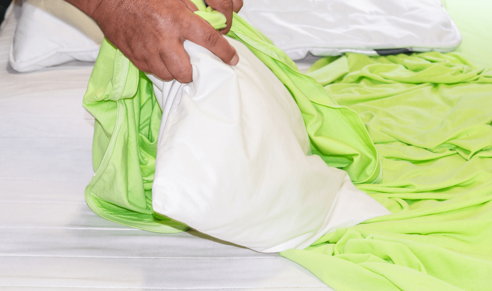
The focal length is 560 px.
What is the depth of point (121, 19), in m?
0.906
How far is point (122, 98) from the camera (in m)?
1.017
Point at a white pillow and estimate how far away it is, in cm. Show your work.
Location: (245, 159)
Opposite edges: (147, 75), (324, 232)
Apparent span = sqrt((324 - 147)^2 + (232 - 75)^2) = 237 px
Actual span ≈ 37.0 cm
Distance = focal length * actual span / apparent span = 560 * 37.0 / 237 = 87.4 cm
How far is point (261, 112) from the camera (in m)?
0.897
